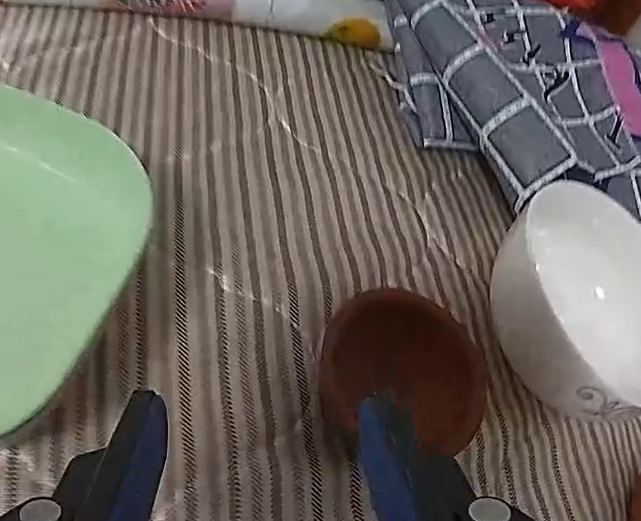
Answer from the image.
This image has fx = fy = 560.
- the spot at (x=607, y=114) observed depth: 37.0 cm
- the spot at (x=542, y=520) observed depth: 22.6 cm
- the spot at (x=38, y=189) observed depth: 20.5 cm
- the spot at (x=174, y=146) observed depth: 26.3 cm
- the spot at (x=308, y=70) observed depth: 33.4 cm
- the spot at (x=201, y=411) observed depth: 20.1 cm
